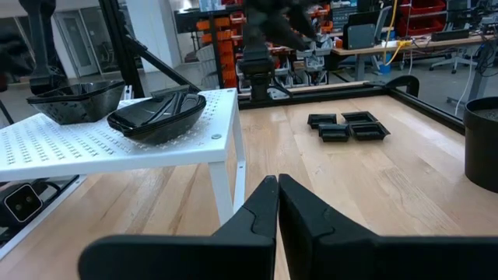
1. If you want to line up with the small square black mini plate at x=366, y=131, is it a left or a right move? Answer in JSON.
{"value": "right"}
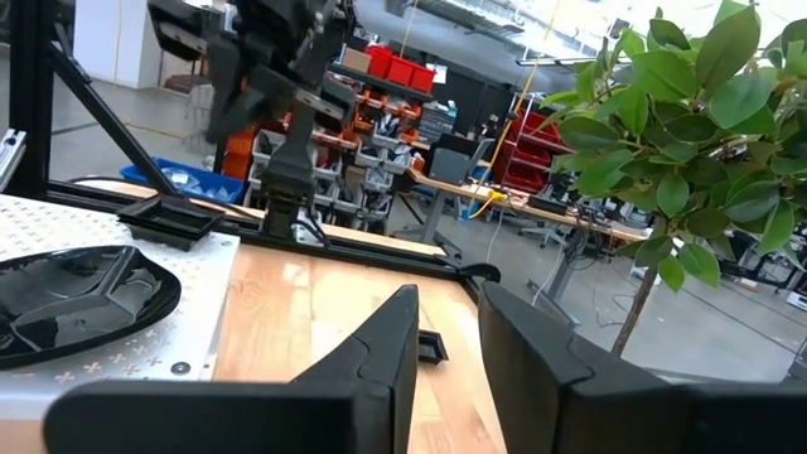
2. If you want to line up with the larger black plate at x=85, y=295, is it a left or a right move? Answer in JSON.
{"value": "left"}
